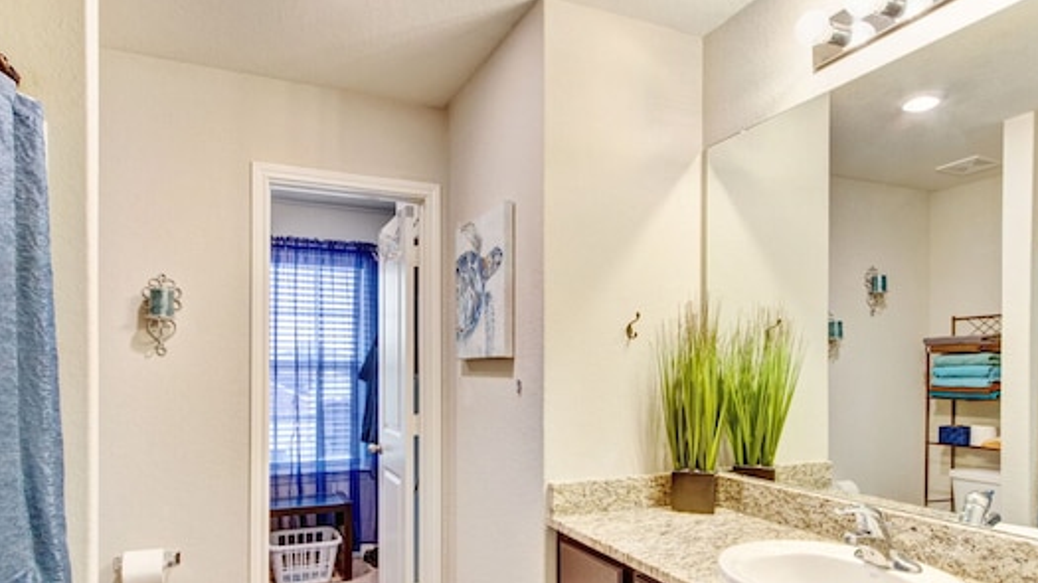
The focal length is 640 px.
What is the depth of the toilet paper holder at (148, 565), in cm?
237.5
